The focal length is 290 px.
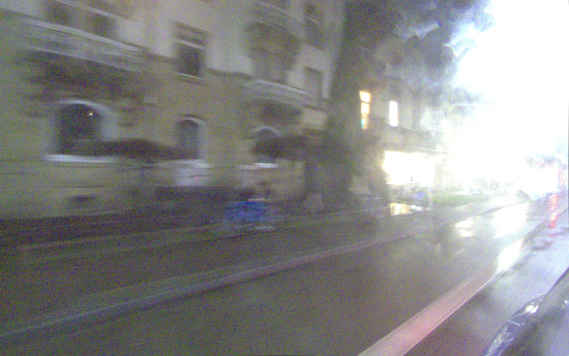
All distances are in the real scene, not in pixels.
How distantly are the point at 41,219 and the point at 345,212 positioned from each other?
8.39m

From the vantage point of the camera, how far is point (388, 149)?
72.0ft

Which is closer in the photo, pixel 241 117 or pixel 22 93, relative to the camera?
pixel 22 93

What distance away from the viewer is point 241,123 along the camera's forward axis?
44.5ft

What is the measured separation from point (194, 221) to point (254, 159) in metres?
7.31

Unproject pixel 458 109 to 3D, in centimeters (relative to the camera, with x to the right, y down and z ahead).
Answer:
(1848, -653, 3052)

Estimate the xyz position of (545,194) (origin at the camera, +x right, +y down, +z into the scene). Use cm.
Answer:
(2448, 176, 2724)

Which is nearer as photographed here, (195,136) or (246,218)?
(246,218)

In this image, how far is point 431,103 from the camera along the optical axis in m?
26.5

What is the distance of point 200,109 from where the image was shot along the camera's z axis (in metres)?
12.7

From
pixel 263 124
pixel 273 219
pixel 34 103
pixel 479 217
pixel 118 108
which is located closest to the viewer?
pixel 273 219

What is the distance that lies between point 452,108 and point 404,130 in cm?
804

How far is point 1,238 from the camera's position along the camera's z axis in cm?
508

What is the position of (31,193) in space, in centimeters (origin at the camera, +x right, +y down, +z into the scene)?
(-748, 55, 885)

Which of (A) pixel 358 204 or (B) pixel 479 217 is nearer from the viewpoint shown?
(A) pixel 358 204

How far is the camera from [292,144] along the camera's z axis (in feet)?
31.7

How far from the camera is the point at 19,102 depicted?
28.5ft

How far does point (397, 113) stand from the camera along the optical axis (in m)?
23.3

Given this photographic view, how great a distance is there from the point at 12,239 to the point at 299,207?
7.20 meters

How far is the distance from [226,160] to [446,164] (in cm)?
2430

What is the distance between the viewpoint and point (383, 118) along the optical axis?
20367 millimetres

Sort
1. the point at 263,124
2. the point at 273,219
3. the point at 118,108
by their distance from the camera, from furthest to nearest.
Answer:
the point at 263,124 → the point at 118,108 → the point at 273,219

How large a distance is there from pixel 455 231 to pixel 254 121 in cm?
884
